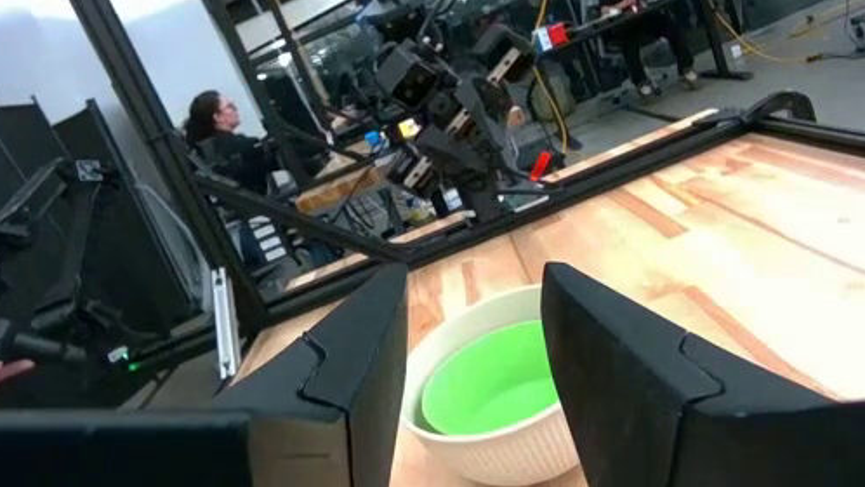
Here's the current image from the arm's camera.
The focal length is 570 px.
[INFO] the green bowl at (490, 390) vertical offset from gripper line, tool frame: 21 cm down.
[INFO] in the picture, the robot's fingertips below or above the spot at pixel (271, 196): Below.
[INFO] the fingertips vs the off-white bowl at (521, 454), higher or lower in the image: Higher.
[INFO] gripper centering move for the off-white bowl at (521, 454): 3 cm right, 16 cm down.
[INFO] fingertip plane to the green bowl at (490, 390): 24 cm.
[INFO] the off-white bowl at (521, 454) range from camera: 28 cm.
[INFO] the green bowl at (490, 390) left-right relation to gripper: Right.
